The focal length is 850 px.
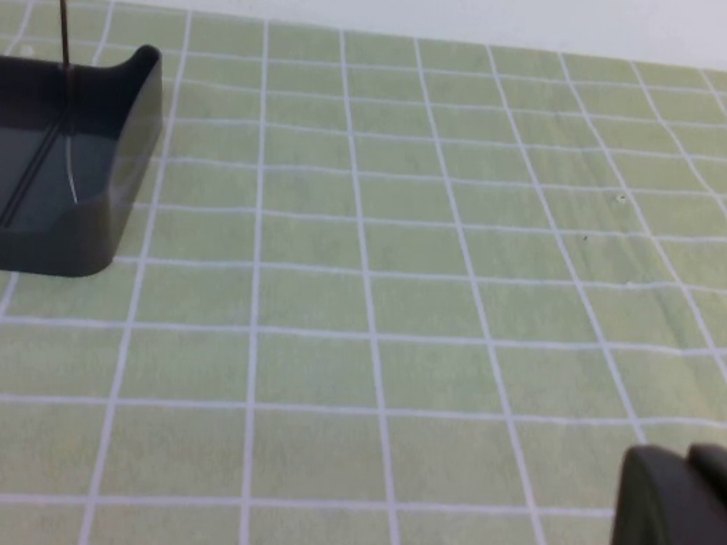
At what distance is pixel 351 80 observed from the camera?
50.7 centimetres

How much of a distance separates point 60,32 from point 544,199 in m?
0.296

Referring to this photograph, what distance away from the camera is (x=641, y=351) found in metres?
0.367

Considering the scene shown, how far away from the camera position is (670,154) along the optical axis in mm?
494

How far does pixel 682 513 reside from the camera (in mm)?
96

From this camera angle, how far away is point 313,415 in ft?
1.029

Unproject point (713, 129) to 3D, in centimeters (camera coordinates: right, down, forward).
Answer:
(21.2, -8.7, 52.5)

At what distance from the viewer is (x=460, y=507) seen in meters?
0.293

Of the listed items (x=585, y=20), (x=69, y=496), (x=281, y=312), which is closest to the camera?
(x=69, y=496)

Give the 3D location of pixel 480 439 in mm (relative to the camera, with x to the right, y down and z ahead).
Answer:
(43, 62, 317)

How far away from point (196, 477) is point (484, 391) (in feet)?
0.386

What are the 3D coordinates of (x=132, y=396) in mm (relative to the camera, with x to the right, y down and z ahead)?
(-84, 45, 307)

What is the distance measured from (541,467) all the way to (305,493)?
8.8 centimetres

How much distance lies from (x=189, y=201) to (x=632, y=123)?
27.5 cm

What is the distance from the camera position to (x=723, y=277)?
16.32 inches

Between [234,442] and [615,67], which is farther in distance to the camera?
[615,67]

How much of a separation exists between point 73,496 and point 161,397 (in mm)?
48

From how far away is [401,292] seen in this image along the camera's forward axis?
1.220 ft

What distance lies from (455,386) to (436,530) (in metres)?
0.066

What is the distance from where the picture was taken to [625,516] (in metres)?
0.115

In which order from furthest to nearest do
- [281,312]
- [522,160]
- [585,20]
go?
1. [585,20]
2. [522,160]
3. [281,312]

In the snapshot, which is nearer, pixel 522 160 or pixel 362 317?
pixel 362 317

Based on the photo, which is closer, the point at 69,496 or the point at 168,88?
the point at 69,496
